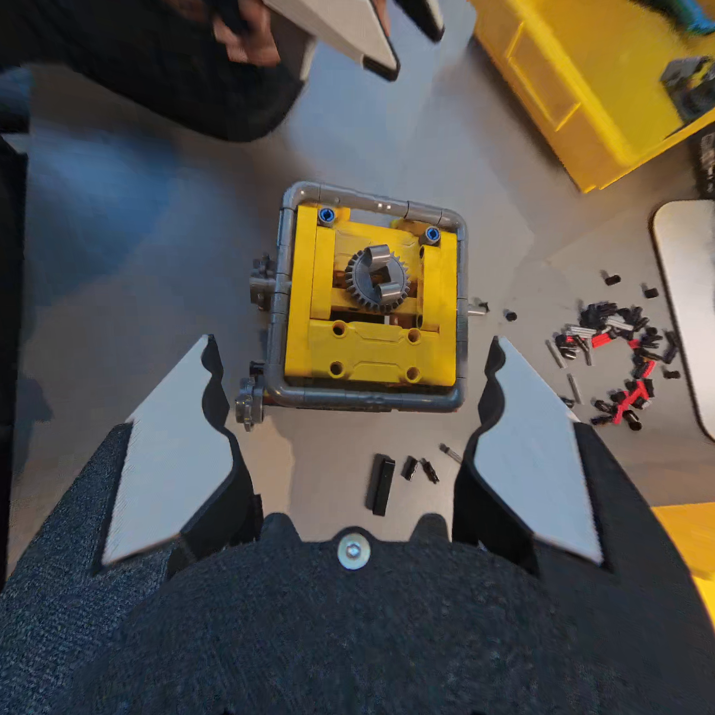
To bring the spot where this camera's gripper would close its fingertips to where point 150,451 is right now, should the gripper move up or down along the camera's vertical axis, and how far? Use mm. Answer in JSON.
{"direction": "down", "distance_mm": 38}

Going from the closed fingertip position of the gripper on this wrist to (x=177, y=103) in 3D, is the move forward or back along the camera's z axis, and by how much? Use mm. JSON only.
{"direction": "forward", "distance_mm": 70}

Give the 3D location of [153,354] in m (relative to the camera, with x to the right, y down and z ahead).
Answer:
(-0.143, -0.002, 0.211)

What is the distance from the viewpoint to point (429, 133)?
10.37 inches

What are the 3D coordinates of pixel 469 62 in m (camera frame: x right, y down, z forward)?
(0.104, -0.275, 0.279)

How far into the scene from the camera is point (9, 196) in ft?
0.67

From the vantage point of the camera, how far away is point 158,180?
22.7 cm

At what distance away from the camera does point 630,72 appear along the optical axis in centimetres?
29.8

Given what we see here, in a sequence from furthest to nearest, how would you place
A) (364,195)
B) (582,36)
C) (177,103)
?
(582,36)
(177,103)
(364,195)

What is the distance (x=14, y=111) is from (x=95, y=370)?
28.4 cm

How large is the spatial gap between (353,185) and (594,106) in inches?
7.41

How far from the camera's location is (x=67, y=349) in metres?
0.20

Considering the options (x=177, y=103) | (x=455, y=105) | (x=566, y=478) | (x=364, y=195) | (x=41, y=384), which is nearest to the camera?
(x=566, y=478)

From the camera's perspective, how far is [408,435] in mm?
228

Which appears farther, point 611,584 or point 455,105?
point 455,105

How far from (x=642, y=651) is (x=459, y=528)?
0.651 ft

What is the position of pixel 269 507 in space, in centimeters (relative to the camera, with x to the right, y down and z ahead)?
(-6.1, 10.5, 20.9)

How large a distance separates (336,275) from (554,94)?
26.1 centimetres

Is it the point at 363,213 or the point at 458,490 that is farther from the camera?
the point at 363,213

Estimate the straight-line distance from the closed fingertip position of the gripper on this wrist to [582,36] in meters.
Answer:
0.40

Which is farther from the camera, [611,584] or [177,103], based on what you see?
[177,103]

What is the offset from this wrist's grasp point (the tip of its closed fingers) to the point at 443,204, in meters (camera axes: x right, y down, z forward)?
(0.074, -0.116, 0.104)

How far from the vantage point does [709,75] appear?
28.7 cm

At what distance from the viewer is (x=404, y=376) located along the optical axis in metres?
0.12

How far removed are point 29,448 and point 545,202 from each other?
1.431ft

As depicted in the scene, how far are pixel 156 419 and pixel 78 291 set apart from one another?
199 mm

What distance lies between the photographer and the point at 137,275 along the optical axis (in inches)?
8.52
